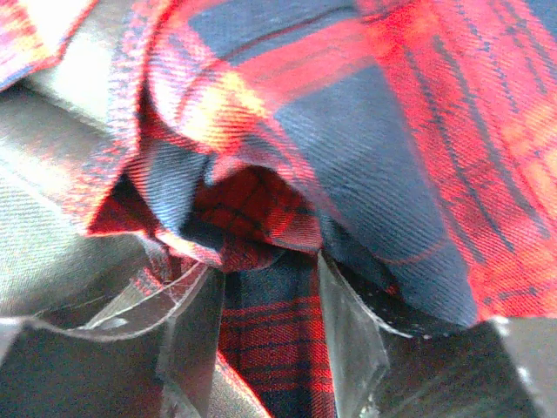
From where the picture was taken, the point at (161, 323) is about 7.1 centimeters away.
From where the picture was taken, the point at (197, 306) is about 9.3 centimeters away.
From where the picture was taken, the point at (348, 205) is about 8.8 centimeters away.
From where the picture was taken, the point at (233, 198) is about 11.7 centimeters away.
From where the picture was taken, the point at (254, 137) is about 8.3 centimeters away.
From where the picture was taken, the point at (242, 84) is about 7.8 centimeters away.
